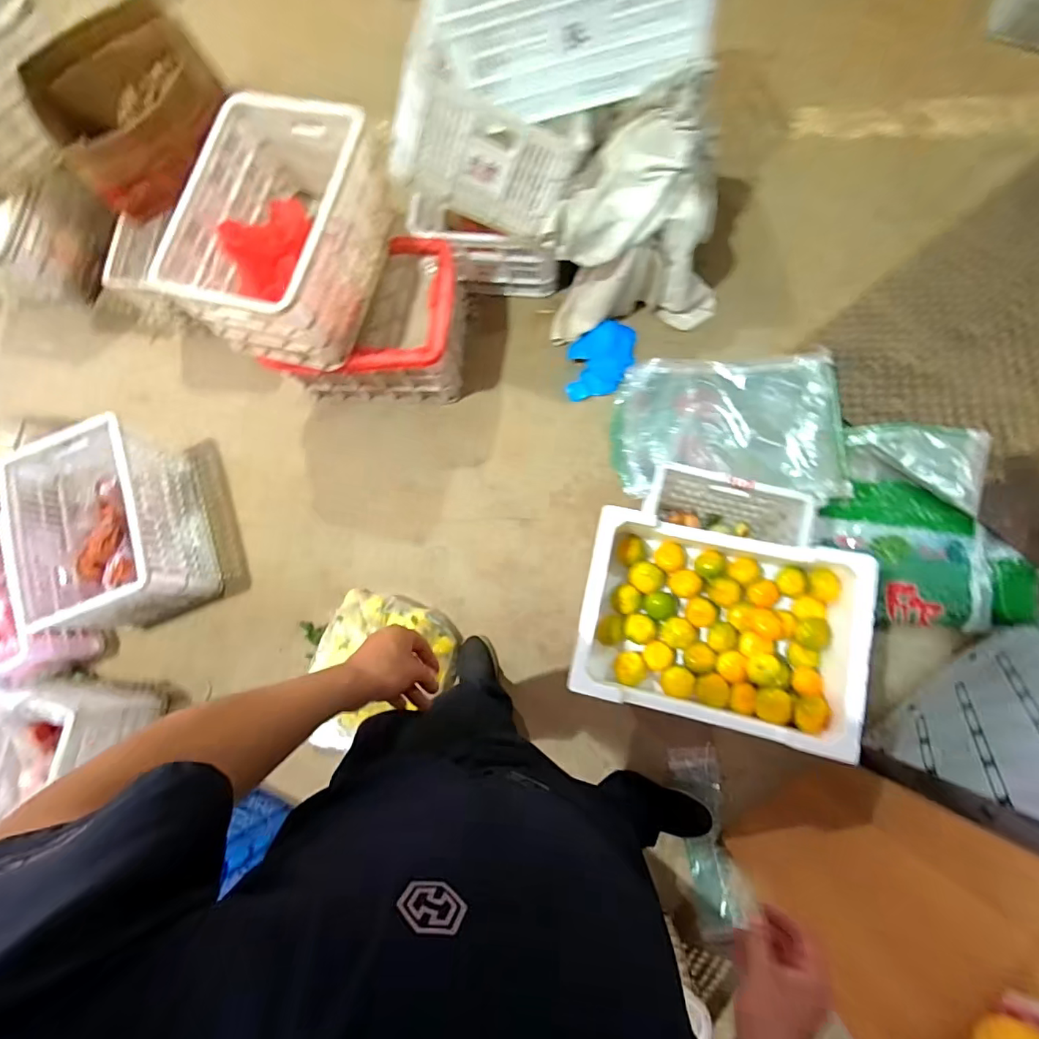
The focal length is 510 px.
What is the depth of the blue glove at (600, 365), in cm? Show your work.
Opposite edges: (604, 321), (604, 396)
Physical span: about 22.1 cm
Span in pixels = 396 - 321 = 75 px
Depth = focal length * physical span / span in pixels = 510 * 22.1 / 75 = 150.3 cm
